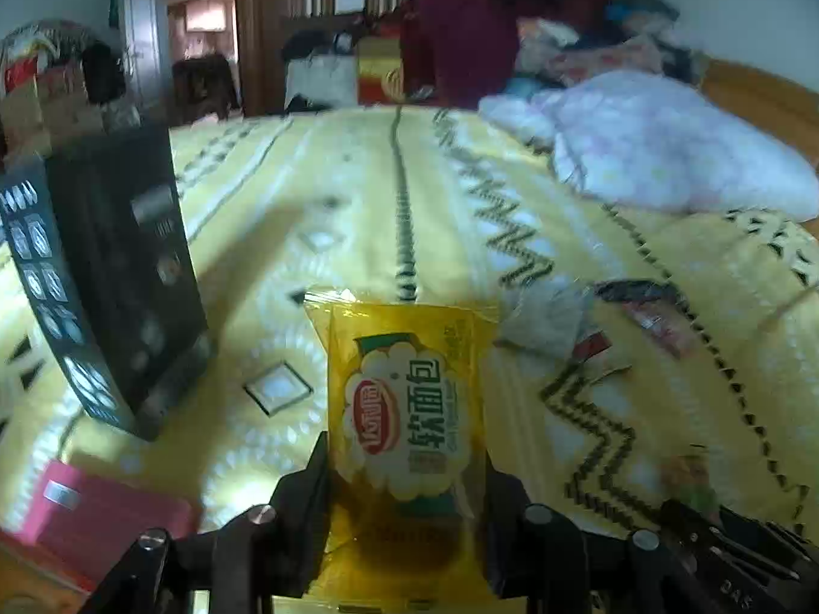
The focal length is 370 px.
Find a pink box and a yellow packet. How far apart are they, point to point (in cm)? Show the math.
Pink box: pixel (93, 512), depth: about 15.0 cm
Yellow packet: pixel (405, 411), depth: about 9.3 cm
Offset in the image plane: about 19.7 cm
Depth offset = 15.0 - 9.3 = 5.7 cm
Total distance = sqrt(offset in the image plane^2 + depth offset^2) = sqrt(19.7^2 + 5.7^2) = 20.5 cm
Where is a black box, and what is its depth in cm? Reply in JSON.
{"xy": [90, 215], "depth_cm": 12.7}
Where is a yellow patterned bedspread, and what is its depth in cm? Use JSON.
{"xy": [395, 204], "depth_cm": 44.8}
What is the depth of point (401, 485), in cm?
8.5
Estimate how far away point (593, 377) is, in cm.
26.4
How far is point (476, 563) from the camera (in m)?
0.080
